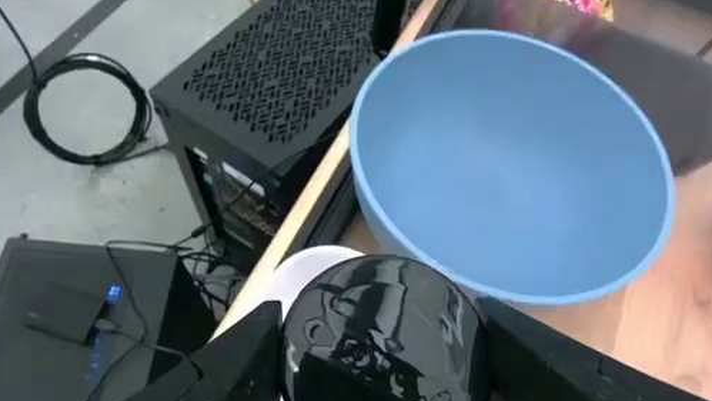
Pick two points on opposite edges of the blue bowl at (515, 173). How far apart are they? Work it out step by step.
Actual size ~ 14.7 cm
Edge pixels: (361, 87), (661, 246)
Size in pixels = sqrt((661 - 361)**2 + (246 - 87)**2) = 340 px
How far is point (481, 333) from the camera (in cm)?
9.3
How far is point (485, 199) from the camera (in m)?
0.26
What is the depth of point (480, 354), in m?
0.09
